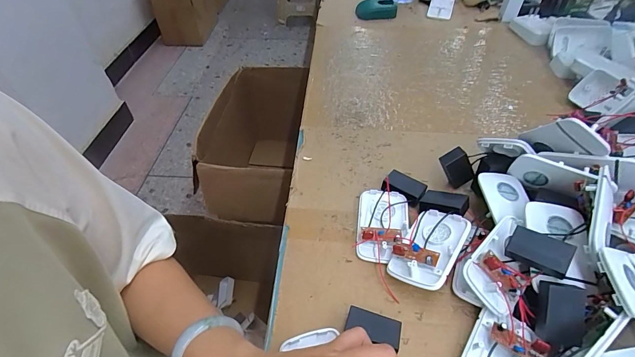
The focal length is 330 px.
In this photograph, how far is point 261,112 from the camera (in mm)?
1470

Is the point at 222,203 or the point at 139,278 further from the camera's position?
the point at 222,203

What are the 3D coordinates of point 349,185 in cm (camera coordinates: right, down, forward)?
(4.2, 0.9, 43.7)

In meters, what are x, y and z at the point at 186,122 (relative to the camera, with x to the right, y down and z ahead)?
(-0.683, -0.292, 1.742)

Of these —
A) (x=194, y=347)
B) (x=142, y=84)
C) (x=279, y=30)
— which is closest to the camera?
(x=194, y=347)

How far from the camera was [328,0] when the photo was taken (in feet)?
2.94

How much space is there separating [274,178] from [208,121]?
40.6 centimetres

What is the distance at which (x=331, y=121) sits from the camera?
1.743ft

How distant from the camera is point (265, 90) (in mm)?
1414

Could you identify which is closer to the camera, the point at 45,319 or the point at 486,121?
the point at 45,319

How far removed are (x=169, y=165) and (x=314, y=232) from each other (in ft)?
4.43

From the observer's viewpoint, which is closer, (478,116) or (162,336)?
(162,336)

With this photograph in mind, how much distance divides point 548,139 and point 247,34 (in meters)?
2.33

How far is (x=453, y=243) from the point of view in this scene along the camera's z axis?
0.34 m

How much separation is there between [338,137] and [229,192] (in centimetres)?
61.6

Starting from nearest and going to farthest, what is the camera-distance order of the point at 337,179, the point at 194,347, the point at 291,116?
the point at 194,347, the point at 337,179, the point at 291,116

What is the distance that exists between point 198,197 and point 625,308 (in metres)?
1.34

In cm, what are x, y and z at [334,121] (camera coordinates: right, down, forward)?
(2.6, -9.1, 53.0)

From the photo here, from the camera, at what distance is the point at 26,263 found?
19.7cm

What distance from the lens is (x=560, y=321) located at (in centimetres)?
29.5

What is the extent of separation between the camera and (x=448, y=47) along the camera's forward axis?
0.70 m

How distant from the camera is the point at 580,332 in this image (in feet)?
0.97

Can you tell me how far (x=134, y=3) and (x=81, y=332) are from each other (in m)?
2.67
